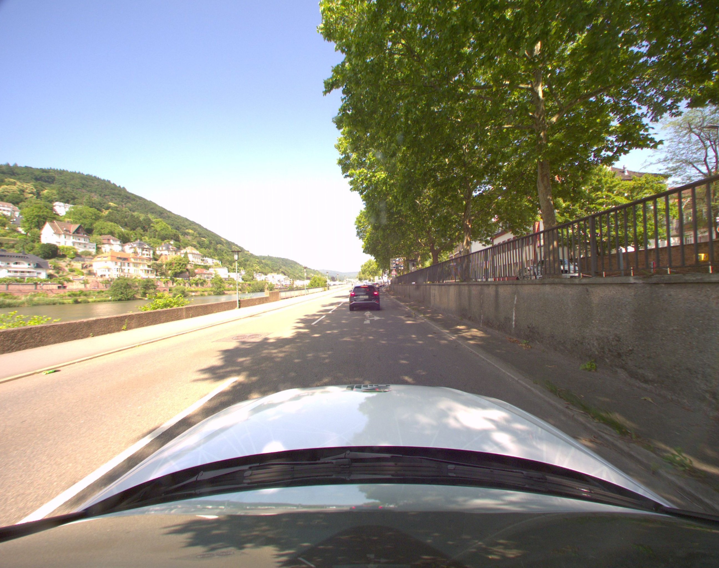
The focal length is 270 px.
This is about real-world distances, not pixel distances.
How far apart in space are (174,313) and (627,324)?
16292 mm

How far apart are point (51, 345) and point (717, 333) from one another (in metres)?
14.0

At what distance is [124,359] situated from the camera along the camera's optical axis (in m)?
6.29

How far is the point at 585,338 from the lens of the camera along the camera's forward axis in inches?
170

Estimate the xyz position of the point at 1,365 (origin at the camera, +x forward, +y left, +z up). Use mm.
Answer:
(5939, 8014, -1807)

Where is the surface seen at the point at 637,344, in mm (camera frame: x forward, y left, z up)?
(3462, -3513, -783)

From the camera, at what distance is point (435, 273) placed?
48.1ft

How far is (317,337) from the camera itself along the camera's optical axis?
7.76 meters

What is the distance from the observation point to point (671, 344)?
308 centimetres

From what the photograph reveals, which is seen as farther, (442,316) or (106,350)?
(442,316)

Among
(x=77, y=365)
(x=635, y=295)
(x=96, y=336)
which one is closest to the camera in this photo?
(x=635, y=295)

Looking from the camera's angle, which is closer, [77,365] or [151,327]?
[77,365]

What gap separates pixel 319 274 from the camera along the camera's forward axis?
59.0 meters

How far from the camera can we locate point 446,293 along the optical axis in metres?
12.2

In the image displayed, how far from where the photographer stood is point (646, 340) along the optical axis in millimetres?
3360

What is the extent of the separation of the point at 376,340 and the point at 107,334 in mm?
10132

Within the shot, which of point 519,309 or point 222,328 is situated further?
point 222,328

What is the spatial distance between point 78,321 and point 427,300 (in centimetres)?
1506

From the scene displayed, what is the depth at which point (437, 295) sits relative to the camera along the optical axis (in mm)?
13864

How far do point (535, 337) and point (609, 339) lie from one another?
1.78 metres

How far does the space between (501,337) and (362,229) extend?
124 ft

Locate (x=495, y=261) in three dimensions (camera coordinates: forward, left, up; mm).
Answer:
(7681, -3749, 594)

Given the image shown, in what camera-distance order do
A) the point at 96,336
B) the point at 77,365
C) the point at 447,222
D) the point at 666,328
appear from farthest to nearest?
the point at 447,222 > the point at 96,336 > the point at 77,365 > the point at 666,328
